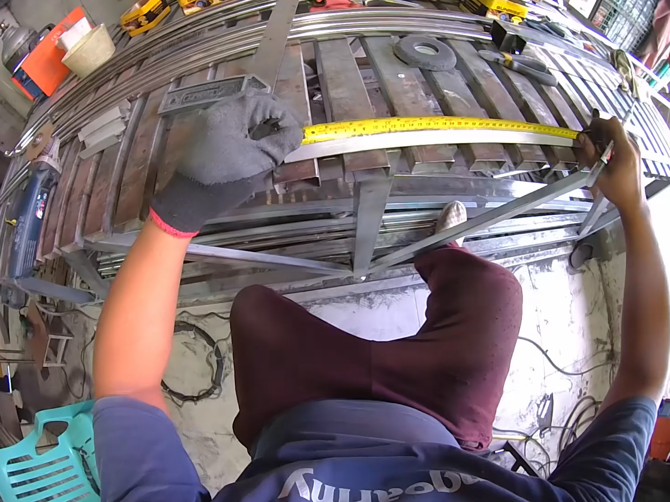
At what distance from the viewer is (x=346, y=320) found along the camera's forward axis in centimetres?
108.8

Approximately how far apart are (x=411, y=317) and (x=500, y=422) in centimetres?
66.3

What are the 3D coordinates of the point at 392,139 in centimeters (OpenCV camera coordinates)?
(6.2, -12.1, 28.2)

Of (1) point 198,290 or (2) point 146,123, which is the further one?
(1) point 198,290

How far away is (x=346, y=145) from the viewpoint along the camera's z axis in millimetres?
281

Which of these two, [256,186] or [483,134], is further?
[483,134]

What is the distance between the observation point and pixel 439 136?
0.924ft

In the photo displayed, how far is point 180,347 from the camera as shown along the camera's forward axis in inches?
42.19

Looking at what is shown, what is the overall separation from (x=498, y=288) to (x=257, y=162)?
15.93 inches

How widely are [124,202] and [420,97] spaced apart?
1.338ft

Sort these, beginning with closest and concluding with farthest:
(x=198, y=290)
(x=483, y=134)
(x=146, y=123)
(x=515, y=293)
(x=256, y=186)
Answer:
1. (x=256, y=186)
2. (x=483, y=134)
3. (x=146, y=123)
4. (x=515, y=293)
5. (x=198, y=290)

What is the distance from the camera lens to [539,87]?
339 mm

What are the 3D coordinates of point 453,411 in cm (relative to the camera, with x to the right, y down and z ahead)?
(20.0, 26.8, 38.8)

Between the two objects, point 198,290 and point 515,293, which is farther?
point 198,290

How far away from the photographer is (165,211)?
0.228 metres

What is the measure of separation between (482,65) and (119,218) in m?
0.584

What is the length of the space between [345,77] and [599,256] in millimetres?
1672

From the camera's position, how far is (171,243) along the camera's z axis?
9.47 inches

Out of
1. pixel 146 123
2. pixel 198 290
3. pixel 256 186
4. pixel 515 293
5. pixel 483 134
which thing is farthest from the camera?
pixel 198 290

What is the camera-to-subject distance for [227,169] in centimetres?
22.7

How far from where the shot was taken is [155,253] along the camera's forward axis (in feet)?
0.759

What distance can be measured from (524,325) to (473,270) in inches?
35.09

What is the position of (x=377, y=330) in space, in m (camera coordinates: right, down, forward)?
(0.166, 0.305, 1.050)
